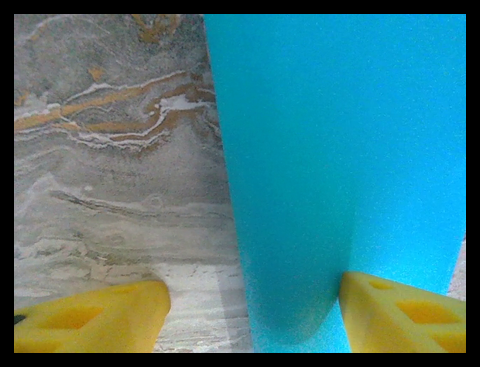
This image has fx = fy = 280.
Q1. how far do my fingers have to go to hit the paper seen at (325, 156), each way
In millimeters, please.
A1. 20 right, then 47 up, then 1 forward

